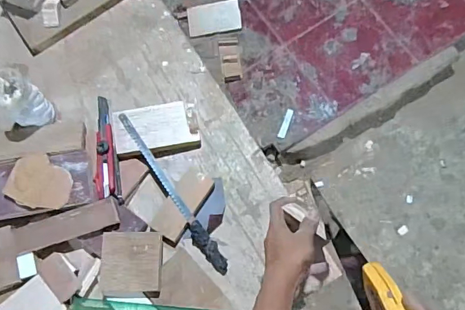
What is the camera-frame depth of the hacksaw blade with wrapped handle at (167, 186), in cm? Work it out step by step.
Edges: (118, 117), (225, 273)
True span parallel to the image plane ~ 31.7 cm
Span in pixels = sqrt((225 - 118)**2 + (273 - 117)**2) = 189 px
Focal length ~ 420 px
Depth = focal length * true span / span in pixels = 420 * 31.7 / 189 = 70.4 cm
